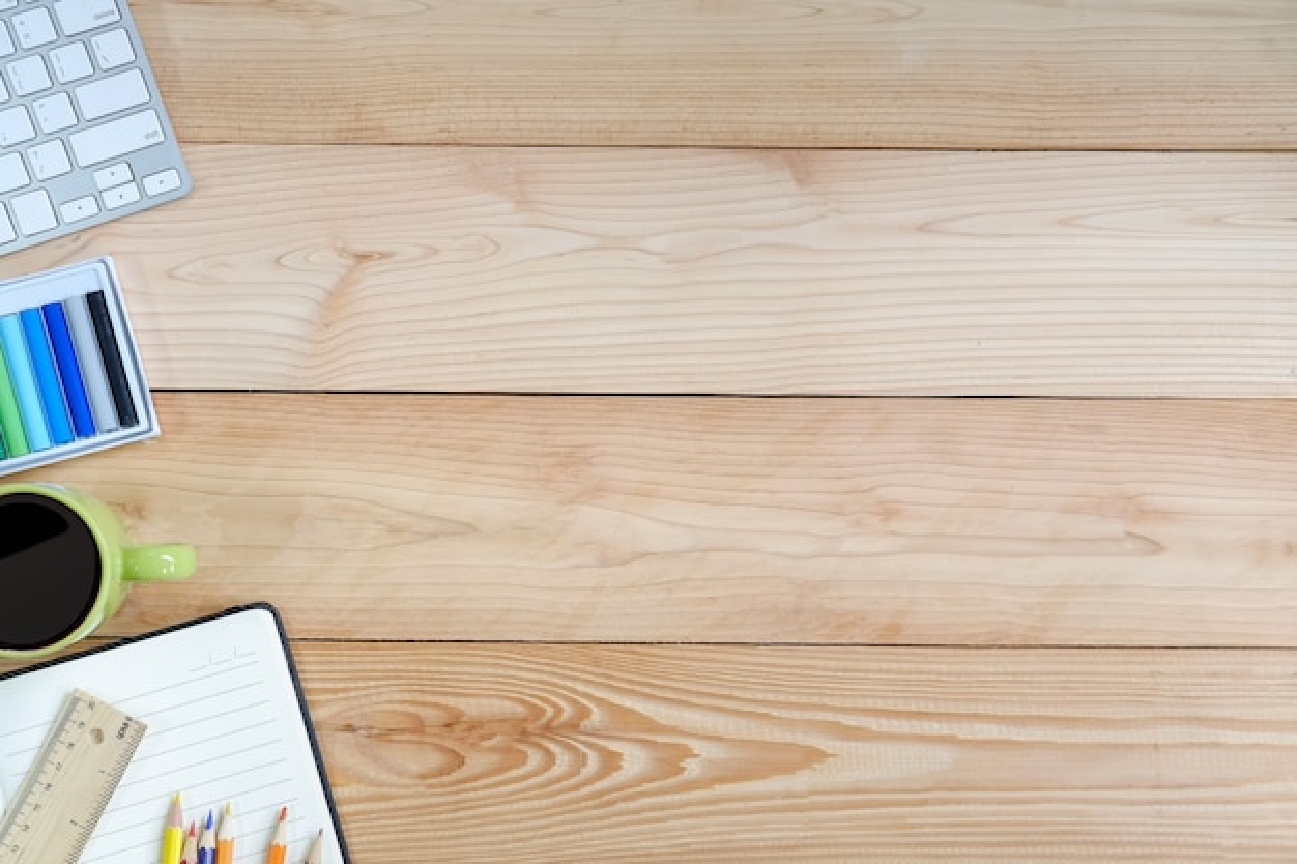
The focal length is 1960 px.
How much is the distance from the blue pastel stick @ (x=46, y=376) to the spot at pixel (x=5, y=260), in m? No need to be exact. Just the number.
0.06

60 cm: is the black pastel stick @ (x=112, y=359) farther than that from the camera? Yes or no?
Yes.

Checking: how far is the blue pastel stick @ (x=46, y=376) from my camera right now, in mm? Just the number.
844

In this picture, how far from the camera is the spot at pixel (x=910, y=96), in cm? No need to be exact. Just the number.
88

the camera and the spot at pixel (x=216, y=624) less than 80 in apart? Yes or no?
Yes.

